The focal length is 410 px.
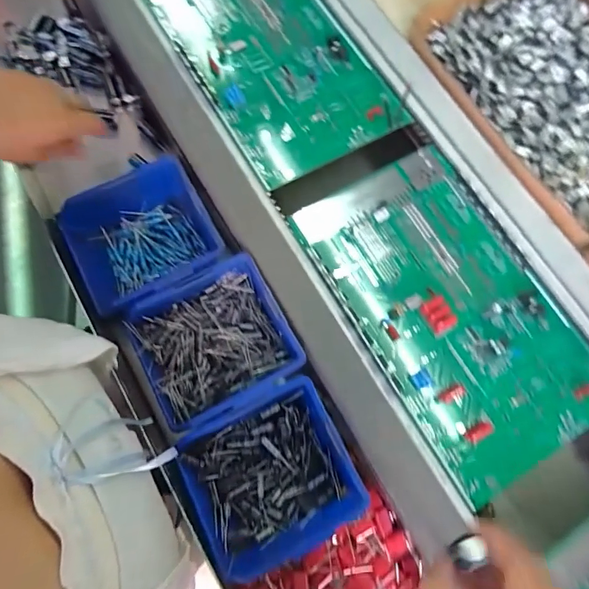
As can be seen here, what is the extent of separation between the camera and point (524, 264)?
40.8 cm

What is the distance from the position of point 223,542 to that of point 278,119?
41.2cm

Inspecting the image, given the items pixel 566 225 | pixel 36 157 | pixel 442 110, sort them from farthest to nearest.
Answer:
pixel 442 110 → pixel 566 225 → pixel 36 157

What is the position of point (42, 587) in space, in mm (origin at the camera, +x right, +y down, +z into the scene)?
(-131, 153, 215)

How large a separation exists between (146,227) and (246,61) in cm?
22.5

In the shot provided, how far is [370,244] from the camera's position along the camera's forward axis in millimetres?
413

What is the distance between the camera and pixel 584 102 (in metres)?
0.451

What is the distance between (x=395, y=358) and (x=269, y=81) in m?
0.334

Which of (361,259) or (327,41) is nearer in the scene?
(361,259)

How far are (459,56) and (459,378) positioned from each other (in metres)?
0.367

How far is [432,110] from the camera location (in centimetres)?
45.7

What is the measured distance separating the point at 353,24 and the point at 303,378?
42.5cm

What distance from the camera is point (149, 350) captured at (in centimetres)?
38.0

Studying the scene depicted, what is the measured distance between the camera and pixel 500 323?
39.9 cm

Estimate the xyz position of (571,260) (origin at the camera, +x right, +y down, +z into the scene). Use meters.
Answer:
(0.269, -0.033, 0.402)

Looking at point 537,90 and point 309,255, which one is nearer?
point 309,255

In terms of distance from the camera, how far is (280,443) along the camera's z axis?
37.2cm

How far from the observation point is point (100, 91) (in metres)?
0.514

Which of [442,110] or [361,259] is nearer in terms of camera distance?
[361,259]

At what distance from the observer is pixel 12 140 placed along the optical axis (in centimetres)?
34.3

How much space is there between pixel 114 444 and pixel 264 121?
348 mm

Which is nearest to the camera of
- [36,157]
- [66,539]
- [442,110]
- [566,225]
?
[66,539]

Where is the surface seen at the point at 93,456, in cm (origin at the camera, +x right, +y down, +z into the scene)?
(-13.2, 10.7, 27.1)
